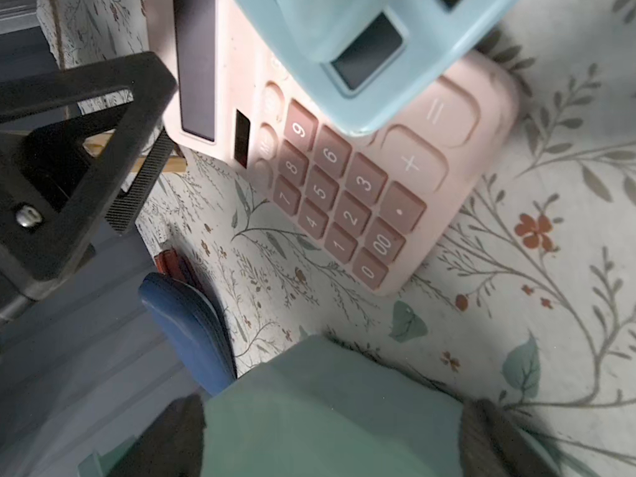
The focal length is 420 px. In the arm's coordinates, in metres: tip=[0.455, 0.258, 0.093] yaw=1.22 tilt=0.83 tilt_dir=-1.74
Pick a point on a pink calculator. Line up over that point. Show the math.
Pink calculator: pixel (372, 193)
Spot straight below the gripper: (518, 243)
Offset right in the picture ~ -0.047 m
Offset up in the picture ~ 0.004 m
Picture right, in the arm's axes = (cos(yaw), sin(yaw)) = (cos(1.22), sin(1.22)) = (0.344, 0.939)
Picture up, in the arm's axes = (-sin(yaw), cos(yaw)) = (-0.939, 0.344)
Move = offset right * picture right + offset up * picture up = -0.047 * (0.344, 0.939) + 0.004 * (-0.939, 0.344) = (-0.020, -0.043) m
Goal = tip + move = (0.455, 0.258) + (-0.020, -0.043) = (0.435, 0.215) m
Distance to move = sqrt((-0.020)**2 + (-0.043)**2) = 0.047 m
Lined up already (within 0.02 m)? 0.047 >= 0.02, so no
